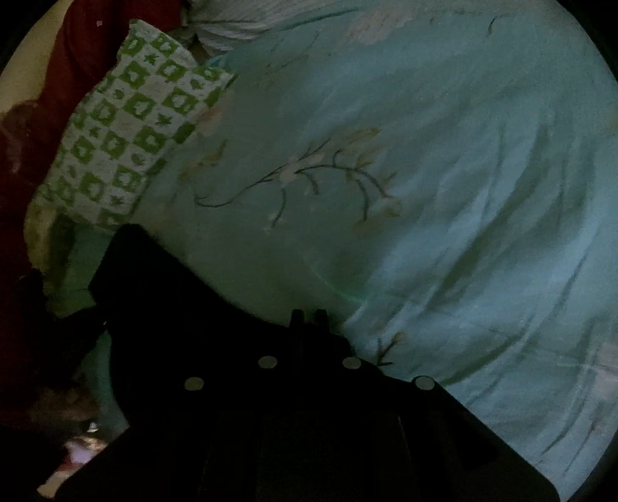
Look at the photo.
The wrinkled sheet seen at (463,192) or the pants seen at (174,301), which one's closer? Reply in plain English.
Of the wrinkled sheet seen at (463,192) and the pants seen at (174,301), the one nearer the lens is the wrinkled sheet.
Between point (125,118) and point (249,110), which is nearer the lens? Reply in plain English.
In this photo, of point (249,110) and point (125,118), the one closer to the camera is point (249,110).
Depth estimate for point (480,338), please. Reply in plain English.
Judging by eye, point (480,338) is 0.095 m from the camera.
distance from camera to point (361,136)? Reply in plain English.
Point (361,136) lies at roughly 0.140 m from the camera.
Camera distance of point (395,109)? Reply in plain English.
The estimated depth of point (395,109) from the camera is 0.136 m.
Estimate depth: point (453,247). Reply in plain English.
The distance from the camera to point (453,247) is 0.114 m.
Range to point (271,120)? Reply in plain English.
Relative to the camera, point (271,120) sits at a depth of 0.166 m.
